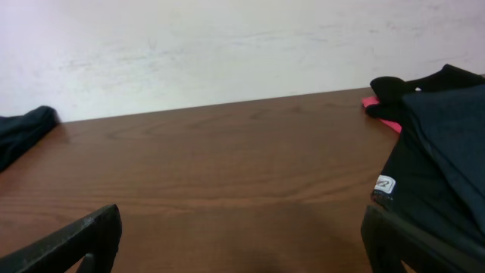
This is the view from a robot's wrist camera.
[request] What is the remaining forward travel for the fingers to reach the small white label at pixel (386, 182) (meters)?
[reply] 0.194 meters
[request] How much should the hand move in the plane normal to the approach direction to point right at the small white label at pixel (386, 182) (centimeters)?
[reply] right 19.0 centimeters and down 11.7 centimeters
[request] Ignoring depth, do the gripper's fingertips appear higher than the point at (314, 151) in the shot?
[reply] no
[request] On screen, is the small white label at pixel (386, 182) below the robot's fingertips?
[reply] no
